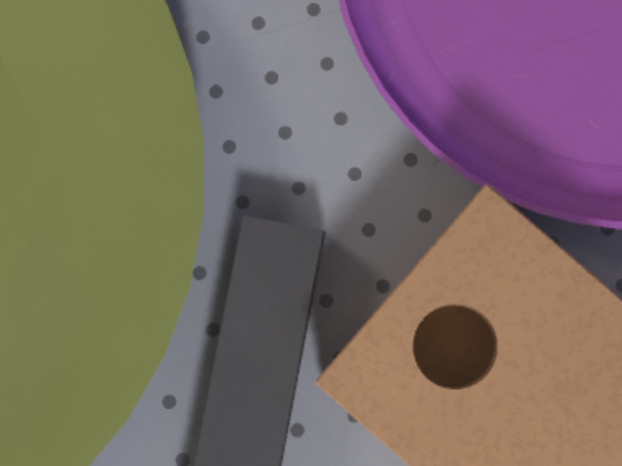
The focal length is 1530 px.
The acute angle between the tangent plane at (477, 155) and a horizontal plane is 23°.
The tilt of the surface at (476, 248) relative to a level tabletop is 0°.
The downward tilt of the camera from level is 84°.
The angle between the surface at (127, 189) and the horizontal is 11°.
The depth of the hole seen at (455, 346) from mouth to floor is 17 millimeters.
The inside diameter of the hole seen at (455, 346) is 20 millimeters.
